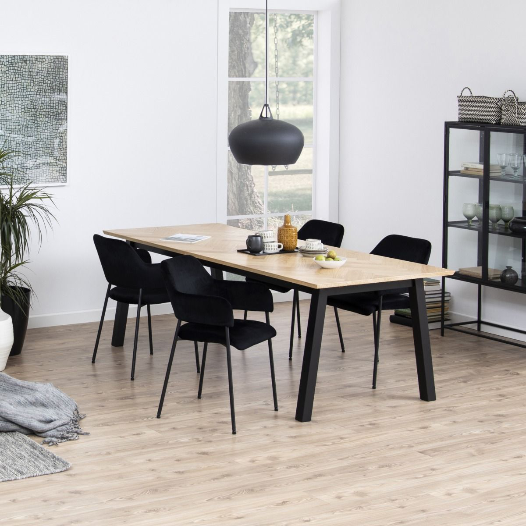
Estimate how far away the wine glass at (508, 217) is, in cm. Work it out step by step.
Edge pixels: (506, 204), (507, 226)
Actual size ≈ 15.0 cm
Apparent size = √((507 − 506)² + (226 − 204)²) = 22 px
Focal length ≈ 860 px
Depth = focal length × actual size ÷ apparent size = 860 × 15.0 ÷ 22 = 586.4 cm
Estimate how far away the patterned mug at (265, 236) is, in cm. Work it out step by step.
Edge pixels: (255, 233), (274, 232)
Actual size ≈ 11.6 cm
Apparent size = √((274 − 255)² + (233 − 232)²) = 19 px
Depth = focal length × actual size ÷ apparent size = 860 × 11.6 ÷ 19 = 525.1 cm
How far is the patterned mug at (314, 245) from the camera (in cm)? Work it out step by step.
Edge pixels: (305, 244), (323, 245)
Actual size ≈ 11.6 cm
Apparent size = √((323 − 305)² + (245 − 244)²) = 18 px
Depth = focal length × actual size ÷ apparent size = 860 × 11.6 ÷ 18 = 554.2 cm
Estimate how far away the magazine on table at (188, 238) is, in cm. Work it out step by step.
Edge pixels: (161, 239), (210, 237)
Actual size ≈ 33.3 cm
Apparent size = √((210 − 161)² + (239 − 237)²) = 49 px
Depth = focal length × actual size ÷ apparent size = 860 × 33.3 ÷ 49 = 584.4 cm
